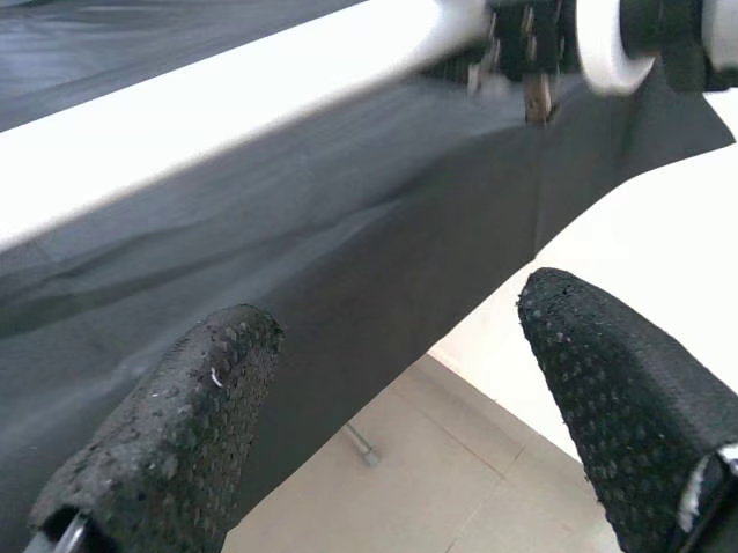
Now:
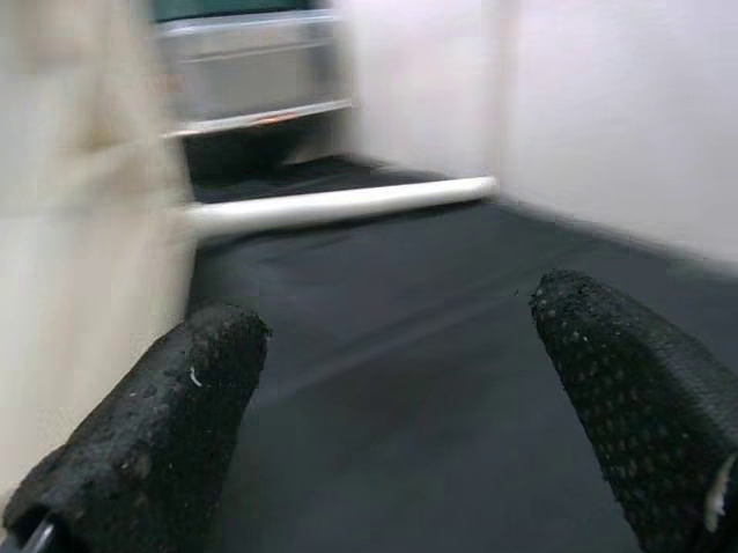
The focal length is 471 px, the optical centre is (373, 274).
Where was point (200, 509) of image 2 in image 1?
on the gripper
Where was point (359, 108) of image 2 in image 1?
out of view
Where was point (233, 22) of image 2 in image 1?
out of view
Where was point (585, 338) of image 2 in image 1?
on the gripper
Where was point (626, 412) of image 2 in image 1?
on the gripper
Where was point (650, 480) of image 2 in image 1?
on the gripper
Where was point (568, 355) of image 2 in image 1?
on the gripper
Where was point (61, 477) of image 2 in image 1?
on the gripper
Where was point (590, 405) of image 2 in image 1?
on the gripper
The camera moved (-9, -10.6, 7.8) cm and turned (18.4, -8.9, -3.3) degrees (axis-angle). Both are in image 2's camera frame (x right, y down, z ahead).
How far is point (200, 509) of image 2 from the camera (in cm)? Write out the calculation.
Same point in image 1: it moves with the camera, so can't triangulate
Estimated depth ≈ 6.9 cm
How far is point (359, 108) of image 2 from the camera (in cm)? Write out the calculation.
Same point in image 1: out of view, so can't triangulate
Estimated depth ≈ 87.7 cm
